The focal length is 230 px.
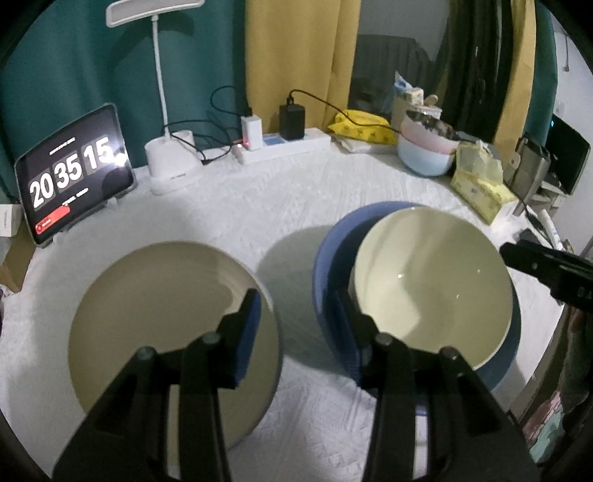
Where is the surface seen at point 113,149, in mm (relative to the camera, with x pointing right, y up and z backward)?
(-317, 157, -279)

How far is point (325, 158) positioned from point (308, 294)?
286 mm

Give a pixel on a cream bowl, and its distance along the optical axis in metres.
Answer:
[434, 286], 0.160 metres

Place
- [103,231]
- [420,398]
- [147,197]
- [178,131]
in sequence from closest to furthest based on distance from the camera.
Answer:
1. [420,398]
2. [103,231]
3. [147,197]
4. [178,131]

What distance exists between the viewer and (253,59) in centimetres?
30.5

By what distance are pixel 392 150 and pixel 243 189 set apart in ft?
1.057

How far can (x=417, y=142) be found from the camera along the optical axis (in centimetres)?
32.1

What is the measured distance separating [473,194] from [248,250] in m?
0.377

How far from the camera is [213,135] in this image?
0.409m

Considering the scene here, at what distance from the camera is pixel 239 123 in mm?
425

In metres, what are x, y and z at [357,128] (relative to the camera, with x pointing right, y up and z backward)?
(0.124, 0.223, -0.406)

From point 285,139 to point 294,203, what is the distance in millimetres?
175

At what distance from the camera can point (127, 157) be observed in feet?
0.981

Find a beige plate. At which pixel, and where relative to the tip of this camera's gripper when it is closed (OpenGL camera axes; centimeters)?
(163, 312), offset (-12.1, -3.2, -4.6)

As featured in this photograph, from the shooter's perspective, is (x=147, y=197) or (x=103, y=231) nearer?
(x=103, y=231)

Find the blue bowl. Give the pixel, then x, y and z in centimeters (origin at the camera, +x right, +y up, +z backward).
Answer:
[330,260], at (2.2, -1.3, -14.2)

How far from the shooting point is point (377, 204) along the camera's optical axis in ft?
0.577

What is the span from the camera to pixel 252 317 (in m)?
0.100

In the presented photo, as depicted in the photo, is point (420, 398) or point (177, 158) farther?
point (177, 158)

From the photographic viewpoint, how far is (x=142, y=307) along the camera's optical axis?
174mm
